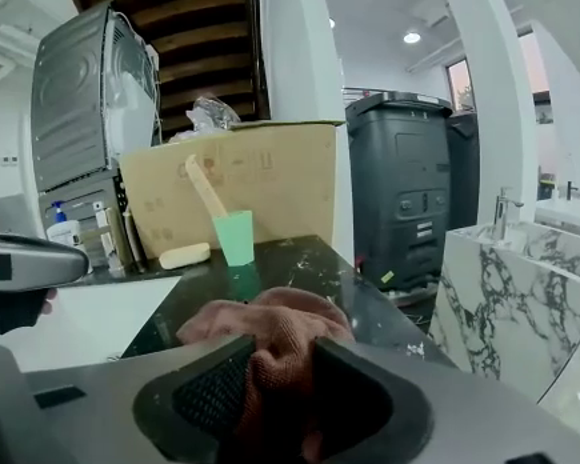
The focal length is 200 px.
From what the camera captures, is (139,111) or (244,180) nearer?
(244,180)

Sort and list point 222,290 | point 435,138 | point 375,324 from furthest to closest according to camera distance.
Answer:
point 435,138, point 222,290, point 375,324

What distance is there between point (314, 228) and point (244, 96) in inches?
78.57

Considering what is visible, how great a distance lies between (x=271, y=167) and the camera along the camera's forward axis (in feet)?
1.408

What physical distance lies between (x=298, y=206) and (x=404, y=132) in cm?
69.2

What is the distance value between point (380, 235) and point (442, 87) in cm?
720.1

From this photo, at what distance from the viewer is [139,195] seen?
16.05 inches

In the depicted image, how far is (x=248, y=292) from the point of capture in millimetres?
265

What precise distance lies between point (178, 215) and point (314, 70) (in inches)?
25.34

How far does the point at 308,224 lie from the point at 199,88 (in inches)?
81.05

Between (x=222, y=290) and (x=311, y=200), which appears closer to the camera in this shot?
(x=222, y=290)

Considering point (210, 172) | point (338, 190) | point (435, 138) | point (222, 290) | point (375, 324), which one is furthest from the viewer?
point (435, 138)

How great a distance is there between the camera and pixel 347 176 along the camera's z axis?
2.271 ft

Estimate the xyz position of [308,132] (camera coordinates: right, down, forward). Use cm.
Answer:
(4.1, -21.7, 41.5)

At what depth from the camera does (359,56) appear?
4464 mm

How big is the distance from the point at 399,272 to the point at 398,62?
22.574 ft

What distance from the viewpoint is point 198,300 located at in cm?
25.3

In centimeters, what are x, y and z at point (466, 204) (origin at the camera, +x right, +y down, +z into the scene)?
(102.4, -16.3, 96.3)

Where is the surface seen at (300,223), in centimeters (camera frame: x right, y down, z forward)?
(2.6, -2.2, 49.6)

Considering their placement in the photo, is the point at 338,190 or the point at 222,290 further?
the point at 338,190

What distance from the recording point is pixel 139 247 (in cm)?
46.8

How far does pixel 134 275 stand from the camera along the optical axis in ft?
1.213

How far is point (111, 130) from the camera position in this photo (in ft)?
1.923
